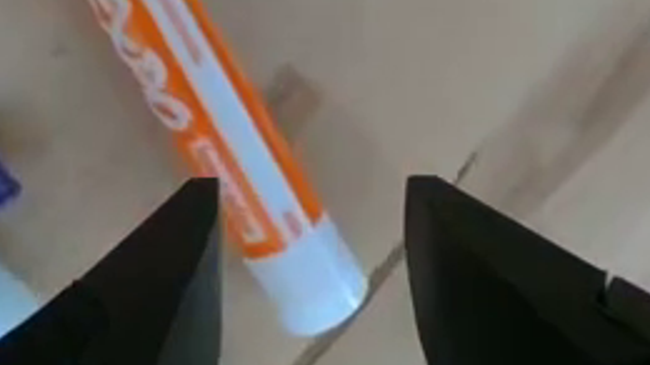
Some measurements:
- the point at column 556, row 213 depth: 185 millimeters
- depth to the point at column 123, row 286: 74 millimeters
- distance between the point at column 51, row 283 and the point at column 221, row 73: 53 millimeters
- the point at column 451, row 126 to the point at column 123, row 286 straight line: 108 millimeters
